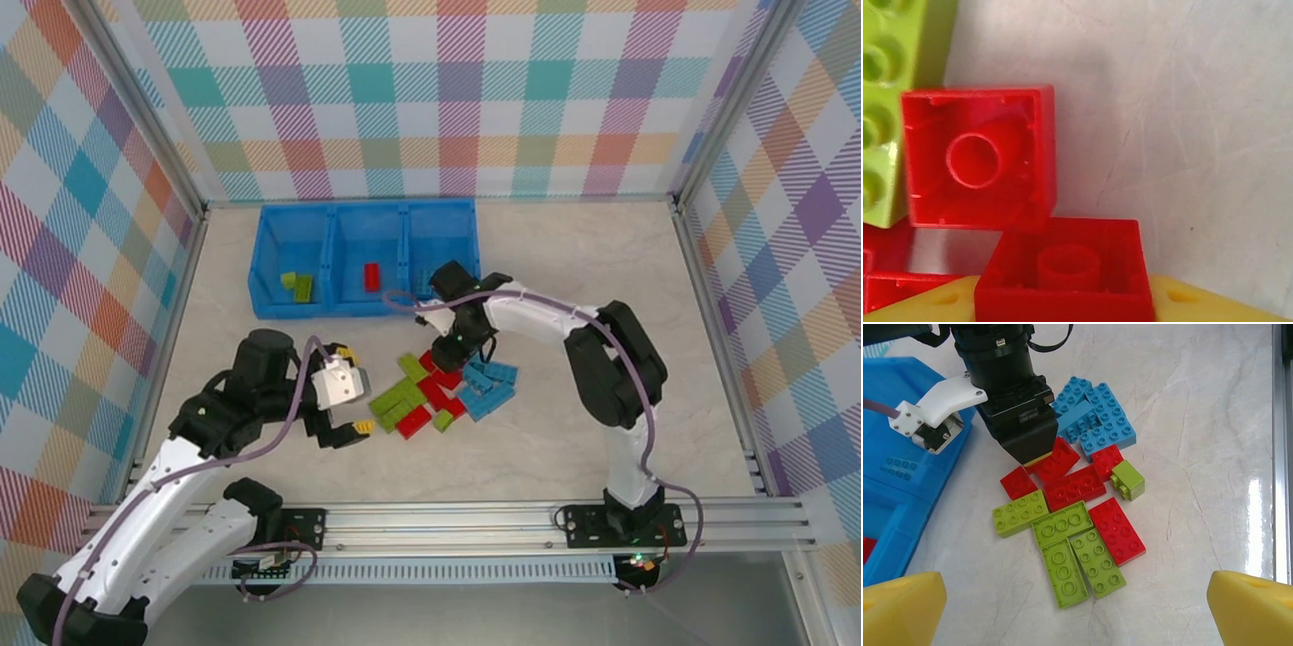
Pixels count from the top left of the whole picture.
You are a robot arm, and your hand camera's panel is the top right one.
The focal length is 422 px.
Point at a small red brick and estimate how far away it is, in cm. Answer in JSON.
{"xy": [1064, 311], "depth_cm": 7.3}
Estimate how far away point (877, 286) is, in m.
0.101
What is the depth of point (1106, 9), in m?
0.104
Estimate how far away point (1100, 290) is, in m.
0.084
